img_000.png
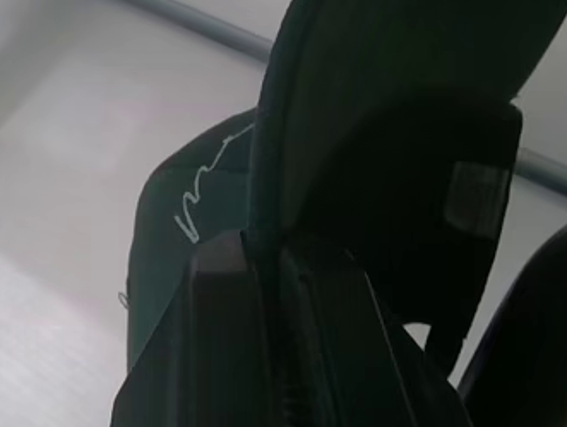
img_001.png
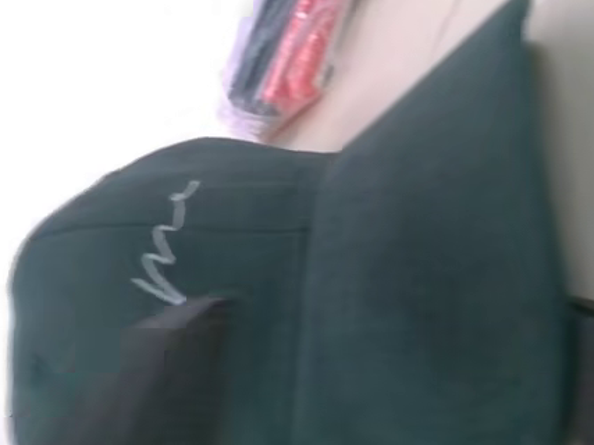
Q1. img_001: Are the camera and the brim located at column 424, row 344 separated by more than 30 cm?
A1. Nope

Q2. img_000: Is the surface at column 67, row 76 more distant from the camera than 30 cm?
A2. Yep

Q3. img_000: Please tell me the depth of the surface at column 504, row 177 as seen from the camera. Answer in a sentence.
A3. The surface at column 504, row 177 is at a depth of 16.9 cm.

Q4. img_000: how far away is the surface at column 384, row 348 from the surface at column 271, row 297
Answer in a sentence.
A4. The surface at column 271, row 297 and the surface at column 384, row 348 are 2.1 cm apart.

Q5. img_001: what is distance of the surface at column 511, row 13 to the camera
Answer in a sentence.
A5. The surface at column 511, row 13 lies at roughly 12.6 cm from the camera.

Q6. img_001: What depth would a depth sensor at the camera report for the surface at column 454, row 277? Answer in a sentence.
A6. The surface at column 454, row 277 appears at a camera distance of 10.9 cm.

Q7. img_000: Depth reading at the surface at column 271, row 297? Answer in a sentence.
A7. By my estimate, the surface at column 271, row 297 is 8.9 cm from the camera.

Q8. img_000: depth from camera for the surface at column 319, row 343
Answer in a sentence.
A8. The range from the camera to the surface at column 319, row 343 is 7.2 cm.

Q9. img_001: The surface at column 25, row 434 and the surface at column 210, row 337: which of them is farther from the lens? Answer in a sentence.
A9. Between the surface at column 25, row 434 and the surface at column 210, row 337, the one lying at greater depth is the surface at column 25, row 434.

